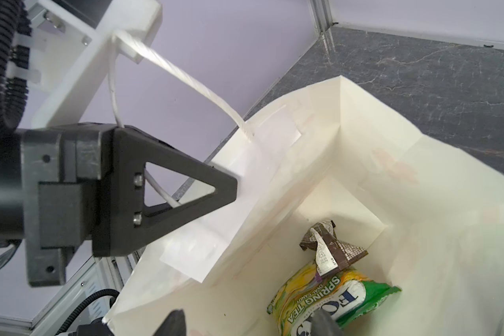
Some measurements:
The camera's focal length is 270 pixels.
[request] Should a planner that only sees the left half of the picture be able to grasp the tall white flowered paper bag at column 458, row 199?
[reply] no
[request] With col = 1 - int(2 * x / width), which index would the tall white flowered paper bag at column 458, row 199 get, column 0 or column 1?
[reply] column 0
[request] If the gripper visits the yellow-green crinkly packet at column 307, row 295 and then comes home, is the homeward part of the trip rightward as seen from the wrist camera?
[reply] no
